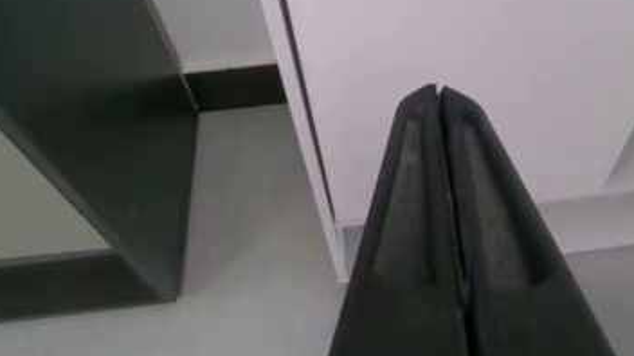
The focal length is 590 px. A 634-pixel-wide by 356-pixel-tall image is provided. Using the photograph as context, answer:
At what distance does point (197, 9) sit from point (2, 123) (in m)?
0.316

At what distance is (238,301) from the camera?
2.162ft

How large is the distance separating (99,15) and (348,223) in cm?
28.6

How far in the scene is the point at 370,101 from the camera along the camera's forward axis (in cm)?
39.9

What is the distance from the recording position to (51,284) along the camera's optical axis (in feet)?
2.108

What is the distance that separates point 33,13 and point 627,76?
0.421 metres

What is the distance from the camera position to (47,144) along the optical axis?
43.9 cm

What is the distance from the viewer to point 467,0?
32.6 cm

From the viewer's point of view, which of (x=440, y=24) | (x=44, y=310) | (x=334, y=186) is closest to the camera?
(x=440, y=24)

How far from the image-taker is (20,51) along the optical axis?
41.5 centimetres

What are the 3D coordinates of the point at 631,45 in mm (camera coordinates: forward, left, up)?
(360, -206, 87)

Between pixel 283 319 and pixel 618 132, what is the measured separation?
1.261 ft

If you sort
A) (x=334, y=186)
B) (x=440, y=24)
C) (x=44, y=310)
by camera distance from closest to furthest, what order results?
(x=440, y=24), (x=334, y=186), (x=44, y=310)

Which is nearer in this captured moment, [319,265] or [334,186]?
[334,186]

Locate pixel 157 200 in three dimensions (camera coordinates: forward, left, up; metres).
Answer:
(0.632, 0.160, -0.022)

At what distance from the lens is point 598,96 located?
40.2 centimetres

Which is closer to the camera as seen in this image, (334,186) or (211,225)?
(334,186)

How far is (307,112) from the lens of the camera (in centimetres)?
40.8

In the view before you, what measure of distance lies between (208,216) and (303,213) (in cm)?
11.3

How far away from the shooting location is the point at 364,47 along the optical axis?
14.00 inches

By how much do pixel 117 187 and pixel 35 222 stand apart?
0.230 ft

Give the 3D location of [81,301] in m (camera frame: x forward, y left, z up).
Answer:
(0.658, 0.241, -0.127)

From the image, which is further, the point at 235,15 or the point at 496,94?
the point at 235,15
